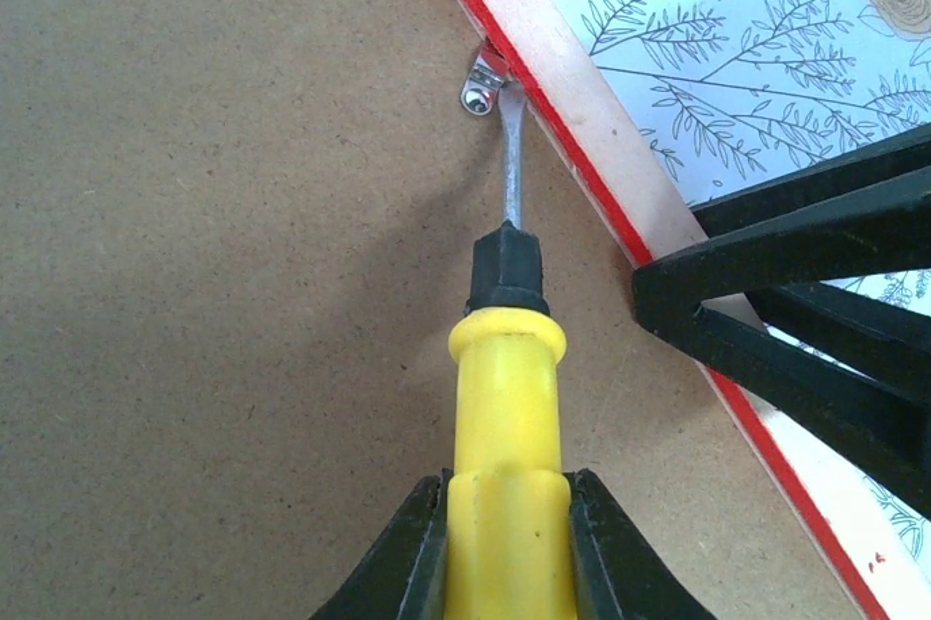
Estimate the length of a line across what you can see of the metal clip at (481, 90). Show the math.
Real span ≈ 1.6 cm
Edges: (472, 114), (497, 53)
Span in the image = √((497 − 472)² + (114 − 53)²) = 66 px
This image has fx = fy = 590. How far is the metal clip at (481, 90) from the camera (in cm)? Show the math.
Depth = focal length × real span ÷ span in the image = 590 × 1.6 ÷ 66 = 14.3 cm
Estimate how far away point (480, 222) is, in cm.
12.8
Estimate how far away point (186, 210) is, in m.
0.11
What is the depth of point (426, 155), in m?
0.13
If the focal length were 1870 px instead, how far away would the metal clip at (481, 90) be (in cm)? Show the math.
Depth = focal length × real span ÷ span in the image = 1870 × 1.6 ÷ 66 = 45.3 cm
